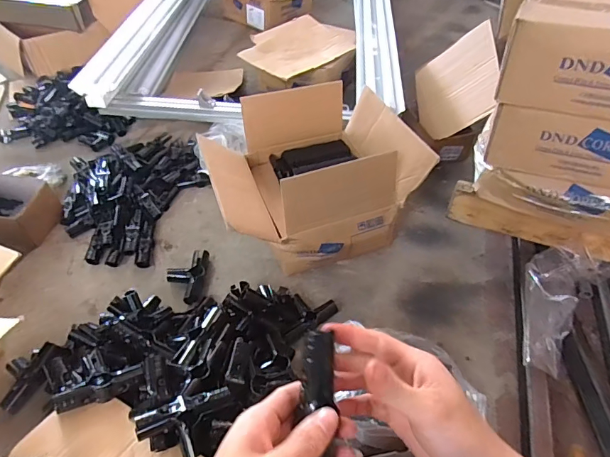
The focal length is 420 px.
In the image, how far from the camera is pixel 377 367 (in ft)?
0.965

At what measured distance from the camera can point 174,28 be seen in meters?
1.666

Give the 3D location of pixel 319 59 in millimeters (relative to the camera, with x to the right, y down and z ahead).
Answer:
(48, -580, 1468)

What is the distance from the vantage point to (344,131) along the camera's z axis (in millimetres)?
1164

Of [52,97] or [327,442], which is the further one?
[52,97]

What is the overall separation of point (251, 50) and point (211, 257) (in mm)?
829

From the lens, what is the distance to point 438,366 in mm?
332

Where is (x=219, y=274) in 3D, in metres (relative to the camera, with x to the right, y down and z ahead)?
(-0.202, 0.109, 0.988)

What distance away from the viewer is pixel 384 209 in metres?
0.967

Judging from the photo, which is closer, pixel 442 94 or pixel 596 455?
pixel 596 455

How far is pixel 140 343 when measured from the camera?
28.87 inches

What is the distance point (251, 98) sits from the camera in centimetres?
103.6

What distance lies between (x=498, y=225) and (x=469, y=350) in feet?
1.040

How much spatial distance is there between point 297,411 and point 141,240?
808mm

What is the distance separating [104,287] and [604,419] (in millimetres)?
1035

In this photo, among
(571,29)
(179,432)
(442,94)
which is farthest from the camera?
(442,94)

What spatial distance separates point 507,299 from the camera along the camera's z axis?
96.6cm

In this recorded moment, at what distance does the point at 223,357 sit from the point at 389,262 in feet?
1.647

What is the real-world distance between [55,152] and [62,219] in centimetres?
37.9

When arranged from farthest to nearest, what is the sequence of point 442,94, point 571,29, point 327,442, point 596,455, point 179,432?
point 442,94 → point 596,455 → point 571,29 → point 179,432 → point 327,442

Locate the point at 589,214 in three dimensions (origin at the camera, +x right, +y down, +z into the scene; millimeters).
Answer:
(567, -27, 840)

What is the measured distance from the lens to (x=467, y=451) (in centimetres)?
29.0

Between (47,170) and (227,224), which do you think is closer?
(227,224)
